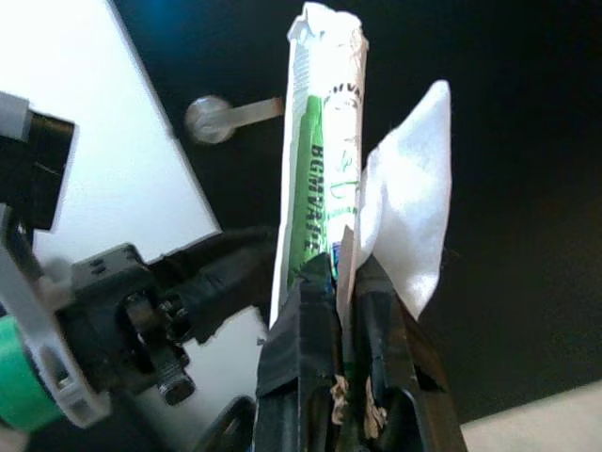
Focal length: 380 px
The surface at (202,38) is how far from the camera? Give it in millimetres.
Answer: Close to 494 mm.
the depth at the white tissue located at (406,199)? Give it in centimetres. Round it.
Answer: 10 cm.
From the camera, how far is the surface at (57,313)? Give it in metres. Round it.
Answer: Somewhere near 0.14 m.
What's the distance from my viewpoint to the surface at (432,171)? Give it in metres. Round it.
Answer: I'd estimate 0.10 m.
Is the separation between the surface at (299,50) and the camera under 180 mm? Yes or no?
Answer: Yes.
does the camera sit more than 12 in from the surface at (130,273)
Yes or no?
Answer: No.
